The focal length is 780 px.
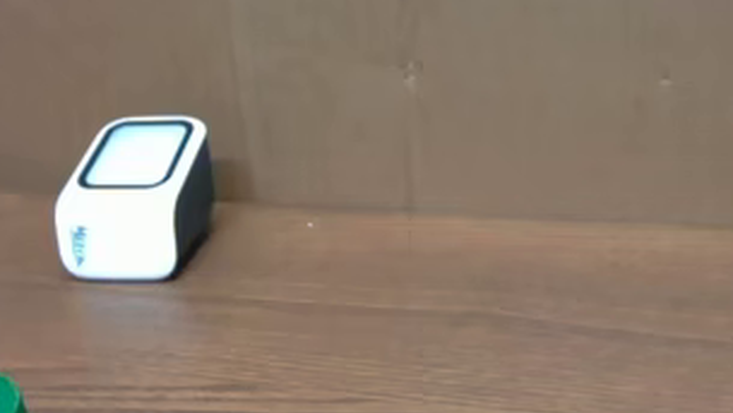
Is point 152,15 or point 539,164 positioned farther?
point 152,15

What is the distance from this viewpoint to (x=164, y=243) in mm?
560

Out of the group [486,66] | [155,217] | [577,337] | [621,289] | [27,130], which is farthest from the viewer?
[27,130]

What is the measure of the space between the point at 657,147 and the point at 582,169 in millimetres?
58

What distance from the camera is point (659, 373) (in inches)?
16.63

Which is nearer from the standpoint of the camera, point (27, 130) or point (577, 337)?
point (577, 337)

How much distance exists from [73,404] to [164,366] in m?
0.05

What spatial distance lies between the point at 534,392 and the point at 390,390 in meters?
0.08

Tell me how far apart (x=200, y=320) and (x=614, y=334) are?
0.26m

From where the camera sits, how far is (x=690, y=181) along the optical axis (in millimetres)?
581

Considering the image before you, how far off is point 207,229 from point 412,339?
25.0 cm

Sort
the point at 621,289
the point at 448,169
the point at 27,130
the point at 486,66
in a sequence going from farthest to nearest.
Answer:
the point at 27,130
the point at 448,169
the point at 486,66
the point at 621,289

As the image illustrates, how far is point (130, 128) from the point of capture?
0.63 metres

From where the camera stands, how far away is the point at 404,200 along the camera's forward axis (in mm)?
661

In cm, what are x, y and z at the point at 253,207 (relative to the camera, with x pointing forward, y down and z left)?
(69.8, 0.2, 9.8)

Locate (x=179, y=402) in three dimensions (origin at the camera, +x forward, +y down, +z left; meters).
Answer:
(0.436, 0.109, 0.103)

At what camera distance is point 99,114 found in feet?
2.39

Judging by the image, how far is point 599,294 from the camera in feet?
1.68

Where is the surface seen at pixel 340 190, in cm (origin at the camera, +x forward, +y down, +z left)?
(67.7, -1.3, 2.1)

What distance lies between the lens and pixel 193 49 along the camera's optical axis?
669 mm

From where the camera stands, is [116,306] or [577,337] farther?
[116,306]

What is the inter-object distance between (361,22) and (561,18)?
0.15 metres

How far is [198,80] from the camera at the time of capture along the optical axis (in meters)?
0.68
